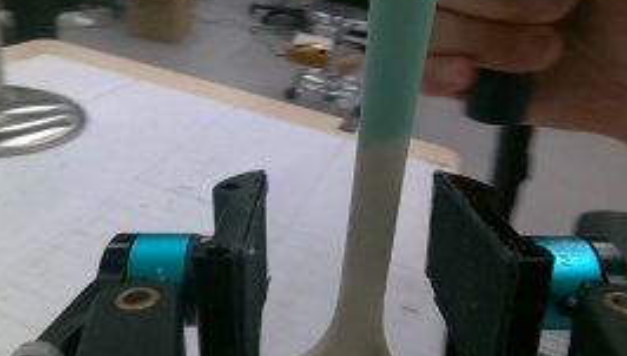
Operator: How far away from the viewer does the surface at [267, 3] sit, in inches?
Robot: Somewhere near 151.6in.
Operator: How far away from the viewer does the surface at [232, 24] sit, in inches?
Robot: Somewhere near 137.2in.
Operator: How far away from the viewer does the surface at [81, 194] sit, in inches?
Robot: Somewhere near 14.3in.
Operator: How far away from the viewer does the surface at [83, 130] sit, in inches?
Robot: Somewhere near 17.8in.
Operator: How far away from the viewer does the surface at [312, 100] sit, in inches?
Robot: Somewhere near 91.1in.
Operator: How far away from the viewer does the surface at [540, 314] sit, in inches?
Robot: Somewhere near 2.9in.
